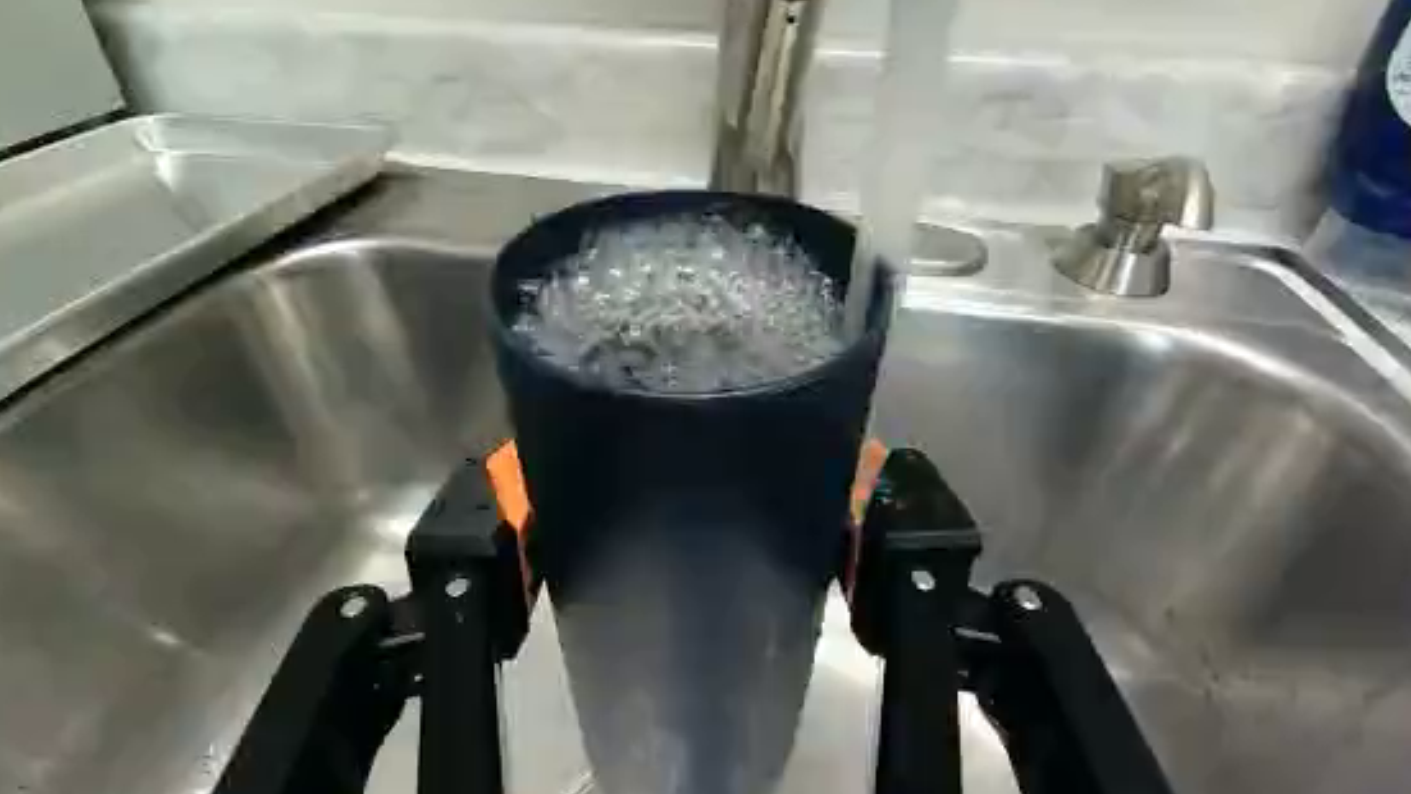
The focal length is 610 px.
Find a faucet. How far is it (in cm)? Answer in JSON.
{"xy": [1117, 254], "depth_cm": 30.9}
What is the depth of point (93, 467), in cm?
27.2
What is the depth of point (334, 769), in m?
0.102
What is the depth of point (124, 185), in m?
0.436
